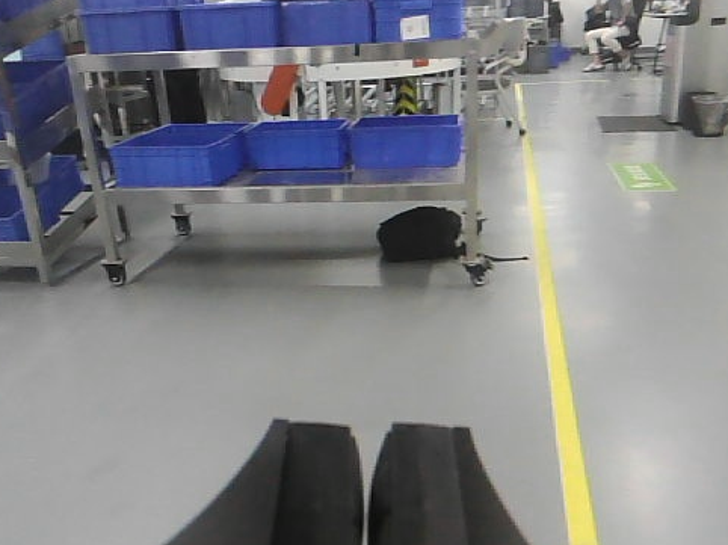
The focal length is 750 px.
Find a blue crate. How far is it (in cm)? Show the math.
Position in the image: (171, 156)
Opposite edges: (111, 155), (243, 155)
Size in pixels = 243 - 111 = 132 px
True size ≈ 52.2 cm
Distance from the camera = focal length · true size / size in pixels = 750 · 52.2 / 132 = 296.6 cm
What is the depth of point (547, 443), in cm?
176.9
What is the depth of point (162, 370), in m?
2.23
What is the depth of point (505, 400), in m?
1.97
